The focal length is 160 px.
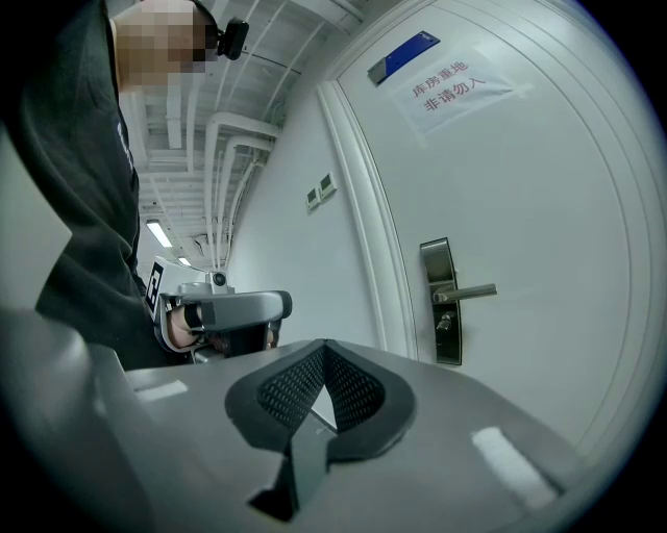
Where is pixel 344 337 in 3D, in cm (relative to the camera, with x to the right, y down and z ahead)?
(5.0, 31.3, 62.5)

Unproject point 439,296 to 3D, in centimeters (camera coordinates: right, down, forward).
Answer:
(23.2, 7.1, 30.1)

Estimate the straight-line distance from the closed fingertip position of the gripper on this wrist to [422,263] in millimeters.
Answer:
368

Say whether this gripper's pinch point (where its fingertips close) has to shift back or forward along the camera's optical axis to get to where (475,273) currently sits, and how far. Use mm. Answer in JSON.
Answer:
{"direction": "forward", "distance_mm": 175}

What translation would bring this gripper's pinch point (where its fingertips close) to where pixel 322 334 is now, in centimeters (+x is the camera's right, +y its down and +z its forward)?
(-4.3, 30.1, 63.6)

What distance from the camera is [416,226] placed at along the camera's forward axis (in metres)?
0.38

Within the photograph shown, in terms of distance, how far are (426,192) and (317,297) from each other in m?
0.62

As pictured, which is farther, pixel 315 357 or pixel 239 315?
pixel 239 315

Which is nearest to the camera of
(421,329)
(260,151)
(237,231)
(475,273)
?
(475,273)

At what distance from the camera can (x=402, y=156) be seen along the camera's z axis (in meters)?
0.38

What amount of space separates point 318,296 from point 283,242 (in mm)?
457

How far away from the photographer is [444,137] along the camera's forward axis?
279 millimetres

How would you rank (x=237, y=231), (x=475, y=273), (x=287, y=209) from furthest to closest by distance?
(x=237, y=231) → (x=287, y=209) → (x=475, y=273)

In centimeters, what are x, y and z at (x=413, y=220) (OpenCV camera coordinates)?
(21.6, -11.7, 38.7)

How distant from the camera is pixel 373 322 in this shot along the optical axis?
50.8cm

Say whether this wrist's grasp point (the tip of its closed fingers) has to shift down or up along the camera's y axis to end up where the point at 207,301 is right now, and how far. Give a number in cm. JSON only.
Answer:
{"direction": "up", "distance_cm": 2.2}

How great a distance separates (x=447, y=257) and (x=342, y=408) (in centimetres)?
37.7

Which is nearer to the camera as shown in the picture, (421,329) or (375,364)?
(375,364)

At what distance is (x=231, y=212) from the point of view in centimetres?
212.4

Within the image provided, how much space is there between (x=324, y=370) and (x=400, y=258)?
39.3 centimetres

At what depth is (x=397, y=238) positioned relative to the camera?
428mm

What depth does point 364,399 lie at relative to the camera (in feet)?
0.21

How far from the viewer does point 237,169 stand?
149.0 centimetres

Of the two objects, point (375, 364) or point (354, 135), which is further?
point (354, 135)

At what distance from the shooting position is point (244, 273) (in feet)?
6.87

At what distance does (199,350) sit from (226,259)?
4.21 meters

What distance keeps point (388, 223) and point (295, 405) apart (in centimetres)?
45.6
